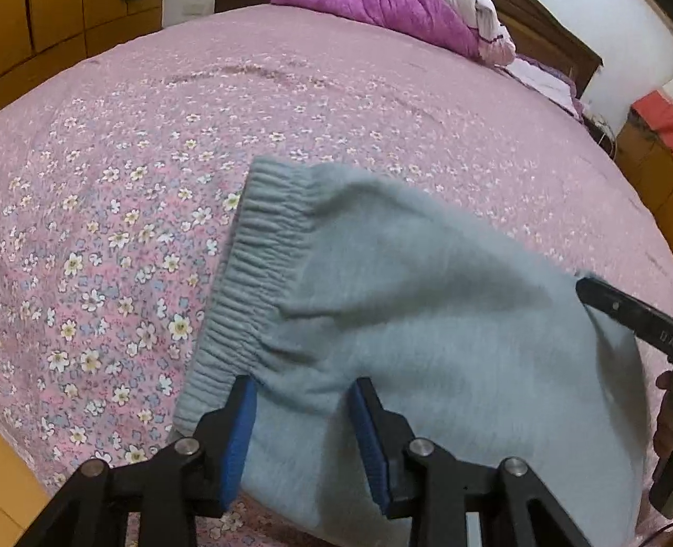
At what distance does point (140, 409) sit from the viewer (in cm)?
11.0

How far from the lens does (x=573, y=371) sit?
5.43 inches

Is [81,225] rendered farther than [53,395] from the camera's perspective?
Yes

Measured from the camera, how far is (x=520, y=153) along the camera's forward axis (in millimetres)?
344

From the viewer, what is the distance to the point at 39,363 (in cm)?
9.9

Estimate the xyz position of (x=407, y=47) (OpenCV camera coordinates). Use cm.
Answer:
(20.5, -60.3, 69.1)

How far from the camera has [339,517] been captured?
0.091 meters

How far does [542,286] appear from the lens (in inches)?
5.80

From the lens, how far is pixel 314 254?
12.2 cm

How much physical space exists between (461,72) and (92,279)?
0.830 metres

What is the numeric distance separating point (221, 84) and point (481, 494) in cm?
33.2

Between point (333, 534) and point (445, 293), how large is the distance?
0.105m

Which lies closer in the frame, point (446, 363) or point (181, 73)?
point (446, 363)

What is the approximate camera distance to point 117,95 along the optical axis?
0.216 meters

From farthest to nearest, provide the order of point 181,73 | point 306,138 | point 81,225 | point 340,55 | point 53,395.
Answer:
point 340,55, point 181,73, point 306,138, point 81,225, point 53,395

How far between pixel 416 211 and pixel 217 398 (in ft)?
0.353

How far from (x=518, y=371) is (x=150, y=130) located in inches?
10.51

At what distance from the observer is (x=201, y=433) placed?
75mm

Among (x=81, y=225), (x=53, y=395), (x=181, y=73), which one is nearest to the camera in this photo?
(x=53, y=395)

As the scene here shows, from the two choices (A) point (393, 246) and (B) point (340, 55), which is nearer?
(A) point (393, 246)

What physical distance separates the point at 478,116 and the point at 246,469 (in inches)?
18.64

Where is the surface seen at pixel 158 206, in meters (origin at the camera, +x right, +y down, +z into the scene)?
(-0.093, -0.038, 0.150)

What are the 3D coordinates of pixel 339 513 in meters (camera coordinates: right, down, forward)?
(0.003, 0.084, 0.091)
